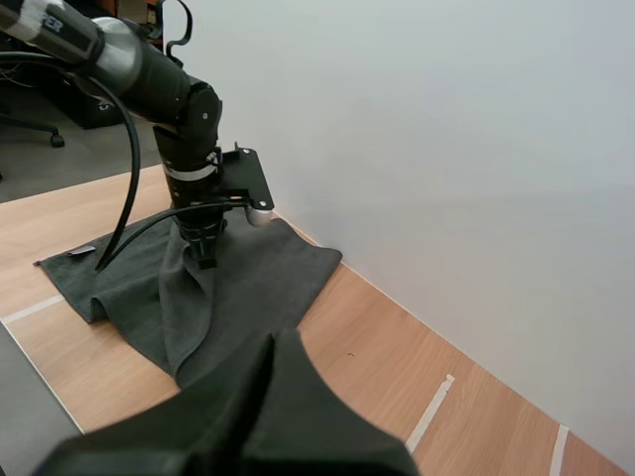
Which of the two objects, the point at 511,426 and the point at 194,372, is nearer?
the point at 194,372

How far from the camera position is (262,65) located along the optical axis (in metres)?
0.63

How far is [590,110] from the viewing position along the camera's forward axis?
39.0 cm

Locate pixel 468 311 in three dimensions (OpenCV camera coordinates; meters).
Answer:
(0.221, 0.106, 0.576)

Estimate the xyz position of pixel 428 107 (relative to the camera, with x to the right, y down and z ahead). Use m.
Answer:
(0.136, -0.172, 0.491)

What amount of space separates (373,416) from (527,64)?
446 millimetres

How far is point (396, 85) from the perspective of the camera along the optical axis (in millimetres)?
504

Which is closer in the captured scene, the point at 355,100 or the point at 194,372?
the point at 194,372

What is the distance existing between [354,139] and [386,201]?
0.347 ft

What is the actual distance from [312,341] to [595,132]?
0.42 metres

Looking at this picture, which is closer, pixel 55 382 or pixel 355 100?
pixel 55 382

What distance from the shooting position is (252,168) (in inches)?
18.38

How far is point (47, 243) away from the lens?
0.55 meters

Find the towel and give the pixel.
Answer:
(267, 283)

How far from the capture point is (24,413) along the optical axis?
38.5 centimetres

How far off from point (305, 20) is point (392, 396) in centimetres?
54.0

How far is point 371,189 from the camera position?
597 millimetres

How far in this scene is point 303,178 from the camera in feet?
2.22
